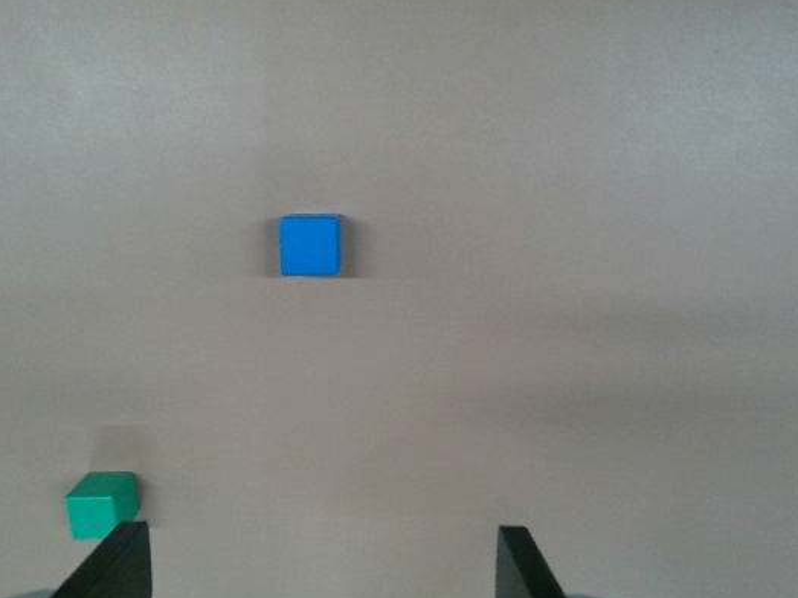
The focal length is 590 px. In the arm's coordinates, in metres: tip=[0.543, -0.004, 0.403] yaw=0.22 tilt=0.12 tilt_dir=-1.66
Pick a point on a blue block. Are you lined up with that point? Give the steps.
Blue block: at (308, 235)
Where the gripper would land: (367, 291)
Offset right in the picture ≈ -0.048 m
Offset up in the picture ≈ 0.057 m
Picture right, in the arm's axes = (cos(yaw), sin(yaw)) = (cos(0.22), sin(0.22)) = (0.976, 0.218)
Picture up, in the arm's axes = (-sin(yaw), cos(yaw)) = (-0.218, 0.976)
Move = offset right × picture right + offset up × picture up = -0.048 × (0.976, 0.218) + 0.057 × (-0.218, 0.976) = (-0.059, 0.045) m
Target = tip + move = (0.543, -0.004) + (-0.059, 0.045) = (0.484, 0.041) m
Distance to move = √((-0.059)² + 0.045²) = 0.074 m
Lined up (within 0.02 m)? 0.074 ≥ 0.02, so no
